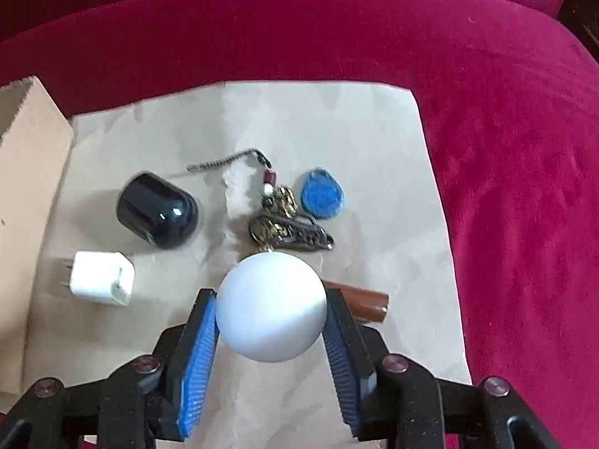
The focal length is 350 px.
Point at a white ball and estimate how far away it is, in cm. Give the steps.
Pixel: (272, 302)
Edges: (270, 252), (270, 362)
Size in pixels = 362 − 252 = 110 px
Actual size ≈ 3.8 cm
Depth = focal length × actual size ÷ size in pixels = 350 × 3.8 ÷ 110 = 12.1 cm
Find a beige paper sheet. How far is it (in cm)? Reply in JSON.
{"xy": [263, 414], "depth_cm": 15.5}
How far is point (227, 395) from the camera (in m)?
0.161
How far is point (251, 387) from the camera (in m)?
0.163
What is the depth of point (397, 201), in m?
0.209
